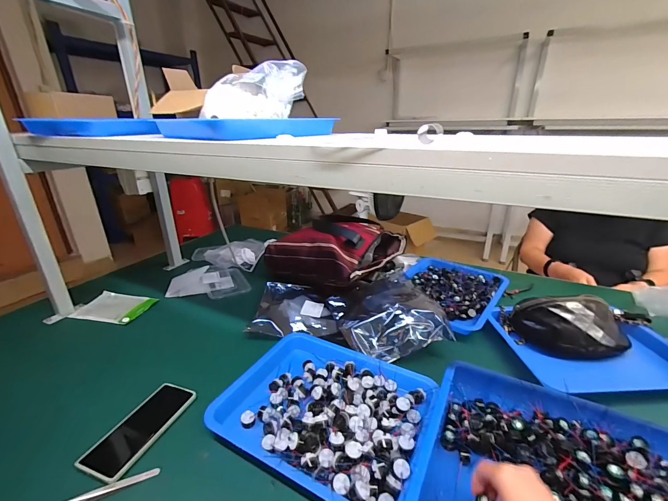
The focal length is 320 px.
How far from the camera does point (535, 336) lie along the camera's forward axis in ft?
2.193

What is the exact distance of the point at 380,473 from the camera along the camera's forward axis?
404 mm

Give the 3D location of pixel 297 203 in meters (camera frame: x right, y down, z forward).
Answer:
(-0.332, -0.426, 2.860)

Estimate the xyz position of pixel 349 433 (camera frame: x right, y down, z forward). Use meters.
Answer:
(0.023, 0.268, 0.464)

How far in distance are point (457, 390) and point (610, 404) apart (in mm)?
461

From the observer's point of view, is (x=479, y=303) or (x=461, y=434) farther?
(x=479, y=303)

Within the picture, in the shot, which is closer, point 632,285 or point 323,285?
point 323,285

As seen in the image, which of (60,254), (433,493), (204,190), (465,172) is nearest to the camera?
(465,172)

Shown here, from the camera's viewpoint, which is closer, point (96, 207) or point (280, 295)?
point (280, 295)

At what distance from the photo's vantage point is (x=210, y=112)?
0.497m

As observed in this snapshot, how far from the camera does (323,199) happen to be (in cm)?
284.5

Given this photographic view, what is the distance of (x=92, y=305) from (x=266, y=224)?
197.2cm

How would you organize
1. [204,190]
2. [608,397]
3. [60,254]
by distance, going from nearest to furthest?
[608,397]
[60,254]
[204,190]

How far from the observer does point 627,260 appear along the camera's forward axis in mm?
1133

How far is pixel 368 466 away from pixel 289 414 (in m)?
0.151

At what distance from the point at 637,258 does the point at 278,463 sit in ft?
4.567

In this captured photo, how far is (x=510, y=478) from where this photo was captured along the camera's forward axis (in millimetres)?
320

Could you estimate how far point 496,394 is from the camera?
0.515m

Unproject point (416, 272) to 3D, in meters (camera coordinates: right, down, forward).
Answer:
(0.241, 0.065, 0.929)

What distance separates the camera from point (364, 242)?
2.772 feet

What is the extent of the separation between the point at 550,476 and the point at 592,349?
34.3 centimetres

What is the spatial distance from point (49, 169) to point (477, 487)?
7.000 ft

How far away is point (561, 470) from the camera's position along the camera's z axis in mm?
401
